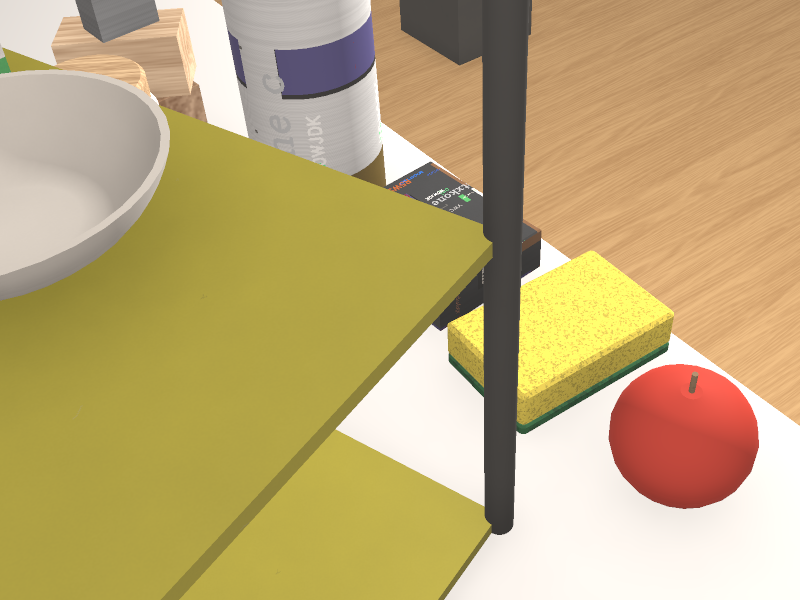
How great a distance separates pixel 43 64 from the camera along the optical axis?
411 mm

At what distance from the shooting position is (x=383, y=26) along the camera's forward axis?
8.625 feet

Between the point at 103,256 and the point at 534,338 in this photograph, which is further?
the point at 534,338

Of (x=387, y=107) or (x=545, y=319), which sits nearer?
(x=545, y=319)

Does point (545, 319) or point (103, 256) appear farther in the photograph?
point (545, 319)

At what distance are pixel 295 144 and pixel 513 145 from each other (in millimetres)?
261

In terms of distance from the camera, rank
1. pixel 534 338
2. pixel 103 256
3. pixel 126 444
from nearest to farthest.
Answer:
pixel 126 444, pixel 103 256, pixel 534 338

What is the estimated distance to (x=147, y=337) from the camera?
28.7 cm

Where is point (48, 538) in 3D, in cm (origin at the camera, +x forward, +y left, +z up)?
(23.8, 8.5, -5.8)

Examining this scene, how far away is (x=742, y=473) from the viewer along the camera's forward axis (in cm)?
39.4

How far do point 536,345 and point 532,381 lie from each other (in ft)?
0.07

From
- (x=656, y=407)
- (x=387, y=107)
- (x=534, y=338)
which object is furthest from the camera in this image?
(x=387, y=107)

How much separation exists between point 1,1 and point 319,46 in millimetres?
469

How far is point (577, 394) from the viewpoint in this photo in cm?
46.1

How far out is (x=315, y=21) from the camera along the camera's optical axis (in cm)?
47.9

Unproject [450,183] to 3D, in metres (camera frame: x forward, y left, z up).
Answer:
(0.556, -0.029, 0.066)

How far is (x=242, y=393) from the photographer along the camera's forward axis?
0.881ft

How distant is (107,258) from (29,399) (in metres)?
0.06

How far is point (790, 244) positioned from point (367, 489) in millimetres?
1654

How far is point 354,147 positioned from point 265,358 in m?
0.28

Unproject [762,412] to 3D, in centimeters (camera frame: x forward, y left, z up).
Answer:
(45.7, -16.9, -5.2)

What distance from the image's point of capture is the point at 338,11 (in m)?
0.48

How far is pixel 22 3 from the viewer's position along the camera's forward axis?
0.82 m
